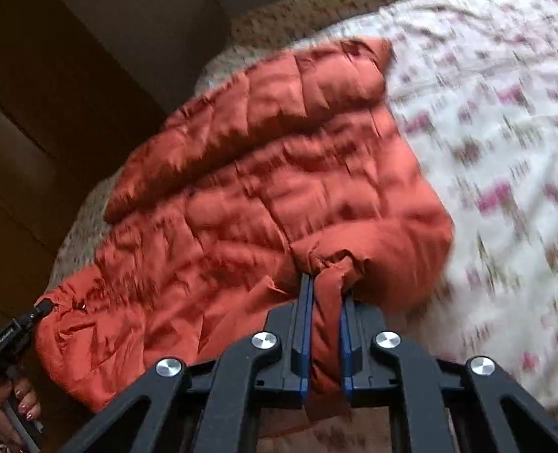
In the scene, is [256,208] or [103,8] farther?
[103,8]

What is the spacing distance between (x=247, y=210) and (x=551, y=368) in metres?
0.265

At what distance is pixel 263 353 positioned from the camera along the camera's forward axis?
7.5 centimetres

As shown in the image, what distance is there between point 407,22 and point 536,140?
13.19 inches

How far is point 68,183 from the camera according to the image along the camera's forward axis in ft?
4.310

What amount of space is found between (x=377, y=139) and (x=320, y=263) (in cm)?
17.1

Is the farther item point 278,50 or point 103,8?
point 103,8

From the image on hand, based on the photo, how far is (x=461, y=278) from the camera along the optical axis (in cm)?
16.7

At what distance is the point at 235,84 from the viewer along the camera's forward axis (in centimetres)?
41.8

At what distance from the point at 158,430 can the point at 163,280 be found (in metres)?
0.264

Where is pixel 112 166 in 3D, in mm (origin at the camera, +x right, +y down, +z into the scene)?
(-965, -320, 1562)

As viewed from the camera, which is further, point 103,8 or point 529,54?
point 103,8

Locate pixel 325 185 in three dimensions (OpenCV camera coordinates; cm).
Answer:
(3.7, -3.3, 24.7)

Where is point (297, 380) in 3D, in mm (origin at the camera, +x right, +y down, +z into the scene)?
(3, 38, 70)

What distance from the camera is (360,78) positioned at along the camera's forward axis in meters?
0.296

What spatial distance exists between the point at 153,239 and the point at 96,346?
0.150 m

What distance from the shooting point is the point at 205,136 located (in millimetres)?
387

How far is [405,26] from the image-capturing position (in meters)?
0.381

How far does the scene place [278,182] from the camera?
285mm

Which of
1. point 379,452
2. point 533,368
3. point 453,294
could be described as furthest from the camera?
point 453,294

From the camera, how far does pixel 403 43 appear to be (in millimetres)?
361

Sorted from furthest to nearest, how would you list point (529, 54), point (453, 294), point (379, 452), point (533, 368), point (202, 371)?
point (529, 54)
point (453, 294)
point (379, 452)
point (533, 368)
point (202, 371)

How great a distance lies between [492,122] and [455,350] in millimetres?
194
